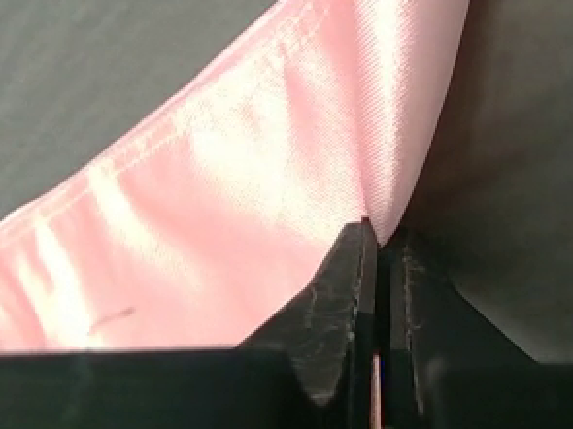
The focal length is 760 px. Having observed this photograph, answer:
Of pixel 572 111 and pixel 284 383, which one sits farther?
pixel 572 111

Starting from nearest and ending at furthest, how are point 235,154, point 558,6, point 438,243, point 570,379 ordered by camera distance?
point 570,379
point 558,6
point 438,243
point 235,154

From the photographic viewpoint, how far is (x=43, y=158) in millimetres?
261

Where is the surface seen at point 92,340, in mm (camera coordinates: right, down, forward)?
(-60, 39, 254)

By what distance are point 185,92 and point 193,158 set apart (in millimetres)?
16

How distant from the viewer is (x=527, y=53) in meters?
0.118

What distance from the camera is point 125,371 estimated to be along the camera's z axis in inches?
1.42

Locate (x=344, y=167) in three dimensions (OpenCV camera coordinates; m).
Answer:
(0.012, -0.009, 0.153)

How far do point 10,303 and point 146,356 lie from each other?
0.281 meters

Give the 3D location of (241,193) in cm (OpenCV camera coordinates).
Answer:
(-1.0, -0.5, 18.1)

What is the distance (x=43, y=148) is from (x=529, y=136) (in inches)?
7.13

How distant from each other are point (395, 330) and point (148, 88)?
0.128m

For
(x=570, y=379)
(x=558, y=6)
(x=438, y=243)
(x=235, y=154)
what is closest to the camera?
(x=570, y=379)

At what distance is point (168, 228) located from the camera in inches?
8.19

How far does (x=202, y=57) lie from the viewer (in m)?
0.183

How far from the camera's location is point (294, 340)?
9.1cm

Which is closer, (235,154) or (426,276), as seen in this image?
(426,276)

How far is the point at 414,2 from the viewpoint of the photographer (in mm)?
117

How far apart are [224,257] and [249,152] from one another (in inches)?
1.16

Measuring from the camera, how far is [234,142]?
17.9cm

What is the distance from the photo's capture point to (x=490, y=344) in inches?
3.43

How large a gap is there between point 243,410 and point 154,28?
0.172m
